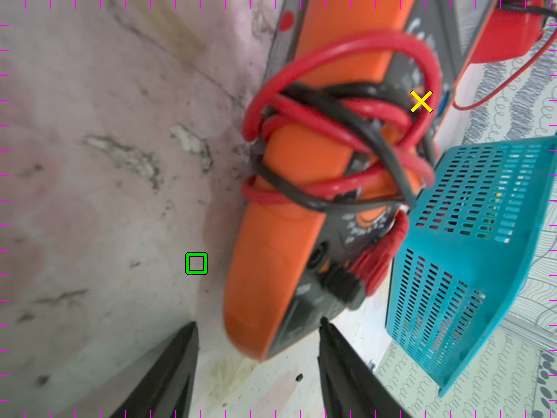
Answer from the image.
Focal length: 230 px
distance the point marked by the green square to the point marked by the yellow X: 8.6 centimetres
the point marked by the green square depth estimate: 8.1 centimetres
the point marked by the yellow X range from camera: 7.4 centimetres
